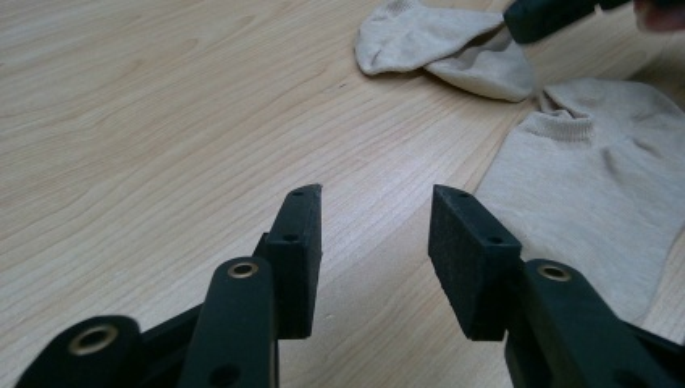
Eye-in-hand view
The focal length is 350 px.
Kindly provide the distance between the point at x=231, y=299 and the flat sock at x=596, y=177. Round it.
My estimate is 20 cm.
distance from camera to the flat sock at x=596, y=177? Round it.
Around 18 cm.
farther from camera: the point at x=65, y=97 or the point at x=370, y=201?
It would be the point at x=65, y=97.
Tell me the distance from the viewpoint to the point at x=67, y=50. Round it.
Approximately 25 cm.
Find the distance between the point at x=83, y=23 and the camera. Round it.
Estimated at 27 cm.
